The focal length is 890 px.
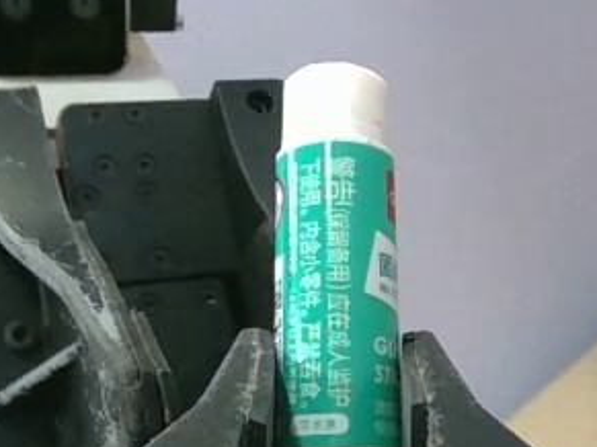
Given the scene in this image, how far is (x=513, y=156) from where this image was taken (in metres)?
0.711

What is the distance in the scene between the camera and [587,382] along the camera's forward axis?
2.224ft

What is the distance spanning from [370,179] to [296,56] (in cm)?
56.1

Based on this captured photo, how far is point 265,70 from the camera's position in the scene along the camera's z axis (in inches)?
27.09

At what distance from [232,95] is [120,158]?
0.112ft

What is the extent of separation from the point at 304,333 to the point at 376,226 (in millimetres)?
20

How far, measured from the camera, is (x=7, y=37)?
0.251 metres

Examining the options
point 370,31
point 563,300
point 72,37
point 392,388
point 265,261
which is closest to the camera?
point 392,388

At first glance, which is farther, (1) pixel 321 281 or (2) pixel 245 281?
(2) pixel 245 281

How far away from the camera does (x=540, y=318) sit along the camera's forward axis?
0.744 metres

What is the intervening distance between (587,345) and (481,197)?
0.541ft

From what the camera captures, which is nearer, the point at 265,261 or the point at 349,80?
the point at 349,80

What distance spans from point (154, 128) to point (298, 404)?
13.2 centimetres

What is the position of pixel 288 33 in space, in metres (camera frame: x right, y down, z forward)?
(-0.007, -0.143, 0.682)

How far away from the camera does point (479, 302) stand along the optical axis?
739 mm

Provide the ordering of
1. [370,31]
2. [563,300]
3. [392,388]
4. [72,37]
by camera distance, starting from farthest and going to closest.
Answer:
[563,300] > [370,31] > [72,37] > [392,388]

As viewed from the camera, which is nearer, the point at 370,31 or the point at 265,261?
the point at 265,261

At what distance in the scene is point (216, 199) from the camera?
0.238 m

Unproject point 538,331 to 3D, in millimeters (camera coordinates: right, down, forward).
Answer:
(205, 92, 746)

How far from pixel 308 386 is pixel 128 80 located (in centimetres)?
16.1

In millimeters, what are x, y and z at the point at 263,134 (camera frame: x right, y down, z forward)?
(-9, -23, 234)

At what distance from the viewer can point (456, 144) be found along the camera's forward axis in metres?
0.707

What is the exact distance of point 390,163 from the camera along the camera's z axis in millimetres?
143
